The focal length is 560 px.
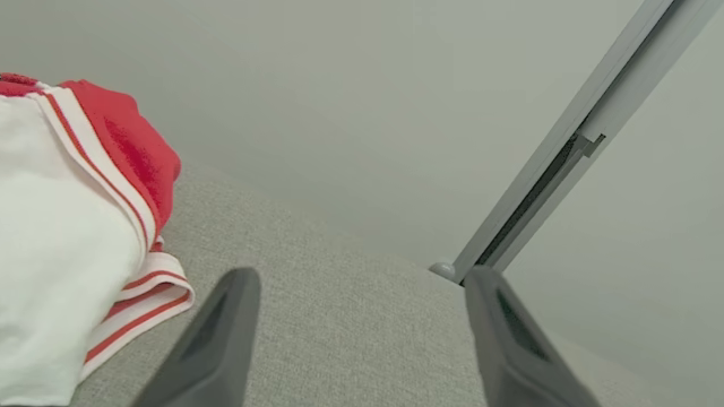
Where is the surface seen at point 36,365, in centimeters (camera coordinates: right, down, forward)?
(-12.1, 6.0, 20.2)

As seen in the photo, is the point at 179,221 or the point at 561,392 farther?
the point at 179,221

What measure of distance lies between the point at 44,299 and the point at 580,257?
0.736 m

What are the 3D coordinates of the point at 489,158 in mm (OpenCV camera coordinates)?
(166, -57, 733)

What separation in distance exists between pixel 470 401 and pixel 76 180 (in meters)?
0.248

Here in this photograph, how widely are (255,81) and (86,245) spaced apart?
50.2 centimetres

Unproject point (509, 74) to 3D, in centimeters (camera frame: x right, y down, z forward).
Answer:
(18.0, -15.7, 68.8)

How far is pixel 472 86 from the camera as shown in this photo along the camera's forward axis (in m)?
0.695

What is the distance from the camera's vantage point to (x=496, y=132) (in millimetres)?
719

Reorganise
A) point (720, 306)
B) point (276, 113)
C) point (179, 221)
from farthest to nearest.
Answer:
point (720, 306) → point (276, 113) → point (179, 221)

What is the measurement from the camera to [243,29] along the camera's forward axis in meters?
0.678

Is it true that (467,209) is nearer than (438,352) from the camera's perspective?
No

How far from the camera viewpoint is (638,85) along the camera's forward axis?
69.8 centimetres

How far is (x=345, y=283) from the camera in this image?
0.383 m

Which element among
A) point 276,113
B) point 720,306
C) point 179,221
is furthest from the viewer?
point 720,306

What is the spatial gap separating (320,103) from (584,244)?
424mm

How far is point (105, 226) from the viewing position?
244 mm

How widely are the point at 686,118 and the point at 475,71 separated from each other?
28.4cm

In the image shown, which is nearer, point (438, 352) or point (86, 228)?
point (86, 228)

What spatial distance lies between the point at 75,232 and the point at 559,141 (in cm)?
62.8

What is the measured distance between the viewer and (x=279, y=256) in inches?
14.66

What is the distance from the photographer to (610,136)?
725mm

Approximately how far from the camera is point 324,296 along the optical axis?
0.354 metres
